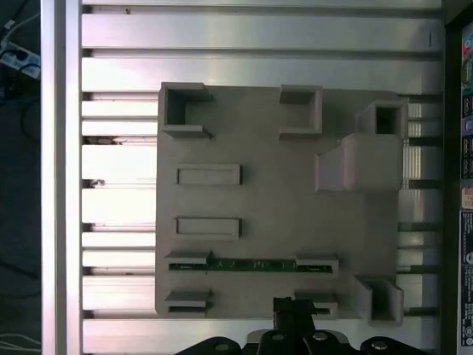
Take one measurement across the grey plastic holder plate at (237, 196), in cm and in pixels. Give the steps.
True span ~ 21.5 cm
Edges: (157, 199), (397, 204)
Span in pixels = sqrt((397 - 157)**2 + (204 - 199)**2) = 240 px
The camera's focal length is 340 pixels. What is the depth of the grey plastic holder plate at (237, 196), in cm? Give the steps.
Distance from the camera = focal length * true span / span in pixels = 340 * 21.5 / 240 = 30.5 cm
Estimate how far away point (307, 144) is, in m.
0.301
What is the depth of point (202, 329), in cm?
30.7
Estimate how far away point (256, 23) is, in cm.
30.5
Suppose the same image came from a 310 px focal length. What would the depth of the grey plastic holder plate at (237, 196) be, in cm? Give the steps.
Distance from the camera = focal length * true span / span in pixels = 310 * 21.5 / 240 = 27.8 cm
